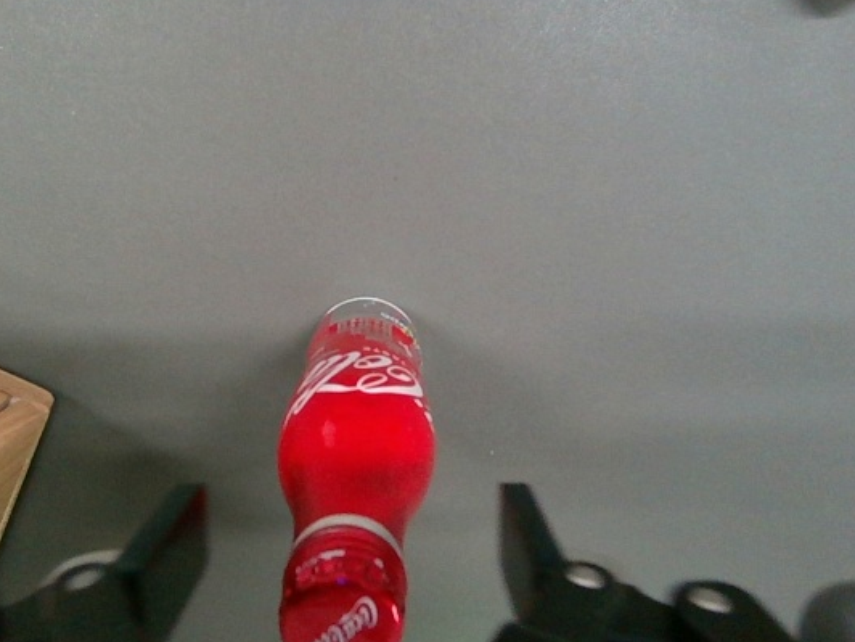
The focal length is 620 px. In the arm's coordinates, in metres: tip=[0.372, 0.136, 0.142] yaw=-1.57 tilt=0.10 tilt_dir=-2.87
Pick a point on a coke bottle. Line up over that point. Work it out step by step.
Coke bottle: at (355, 460)
Spot straight below the gripper: (344, 504)
Offset right in the image ≈ 0.003 m
Offset up in the image ≈ 0.001 m
Image right, in the arm's axes = (cos(yaw), sin(yaw)) = (cos(-1.57), sin(-1.57)) = (0.001, -1.000)
Image up, in the arm's axes = (-sin(yaw), cos(yaw)) = (1.000, 0.001)
Move = offset right * image right + offset up * image up = 0.003 * (0.001, -1.000) + 0.001 * (1.000, 0.001) = (0.001, -0.003) m
Target = tip + move = (0.372, 0.136) + (0.001, -0.003) = (0.373, 0.133) m
Length of the move = sqrt(0.001^2 + (-0.003)^2) = 0.003 m
Lined up already (within 0.02 m)? 0.003 < 0.02, so yes
